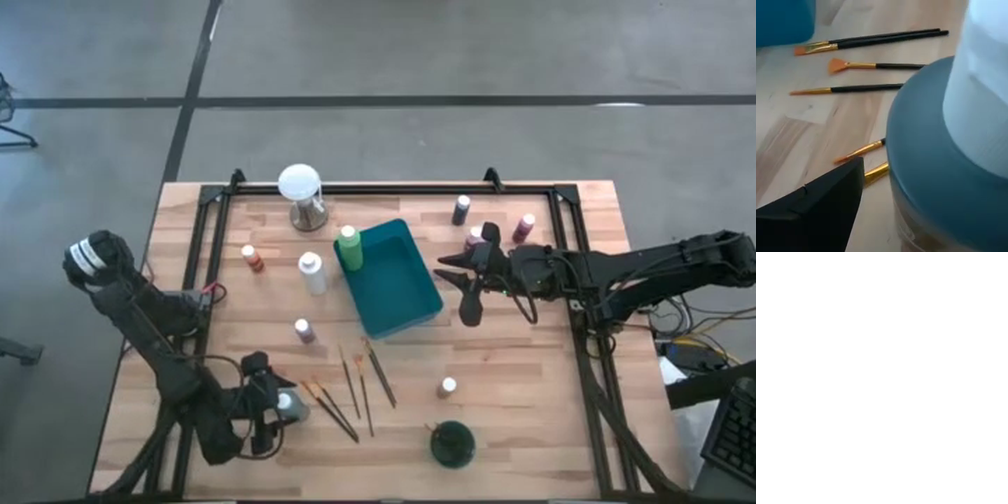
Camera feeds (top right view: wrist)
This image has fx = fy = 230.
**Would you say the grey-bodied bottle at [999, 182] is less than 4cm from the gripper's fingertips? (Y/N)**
N.

